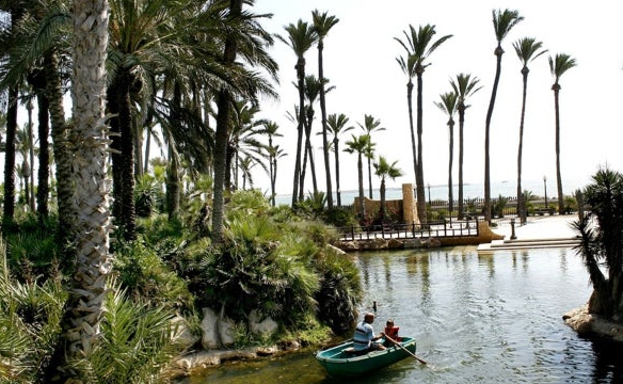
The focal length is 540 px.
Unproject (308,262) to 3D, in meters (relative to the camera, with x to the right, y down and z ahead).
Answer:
(-0.08, 2.03, 15.51)

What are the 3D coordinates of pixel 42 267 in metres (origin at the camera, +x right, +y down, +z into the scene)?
(-6.28, 1.75, 12.62)

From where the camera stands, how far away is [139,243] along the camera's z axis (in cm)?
1364

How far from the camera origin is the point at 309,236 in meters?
19.0

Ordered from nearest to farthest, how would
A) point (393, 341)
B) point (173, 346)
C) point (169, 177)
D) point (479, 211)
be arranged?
point (173, 346), point (393, 341), point (169, 177), point (479, 211)

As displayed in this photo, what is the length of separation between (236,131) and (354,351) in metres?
21.0

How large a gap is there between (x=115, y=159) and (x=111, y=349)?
1186 centimetres

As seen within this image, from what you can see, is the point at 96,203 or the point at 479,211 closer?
the point at 96,203

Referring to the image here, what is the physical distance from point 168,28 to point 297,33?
86.0 feet

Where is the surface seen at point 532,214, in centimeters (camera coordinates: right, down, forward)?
(1964, 204, 4818)

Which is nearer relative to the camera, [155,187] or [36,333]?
[36,333]

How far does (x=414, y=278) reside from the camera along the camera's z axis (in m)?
23.2

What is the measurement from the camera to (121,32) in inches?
573

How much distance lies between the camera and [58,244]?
13687mm

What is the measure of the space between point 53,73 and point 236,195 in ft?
35.6

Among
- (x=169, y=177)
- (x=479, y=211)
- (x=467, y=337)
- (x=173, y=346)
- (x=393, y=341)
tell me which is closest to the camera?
(x=173, y=346)

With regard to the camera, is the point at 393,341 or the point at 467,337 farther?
the point at 467,337

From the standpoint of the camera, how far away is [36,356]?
6889 millimetres

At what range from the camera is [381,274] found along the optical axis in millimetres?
24973

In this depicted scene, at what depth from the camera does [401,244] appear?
3420cm

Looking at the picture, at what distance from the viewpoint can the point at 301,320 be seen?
48.1 feet

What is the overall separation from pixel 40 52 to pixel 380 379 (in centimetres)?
962

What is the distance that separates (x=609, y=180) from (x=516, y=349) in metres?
4.91
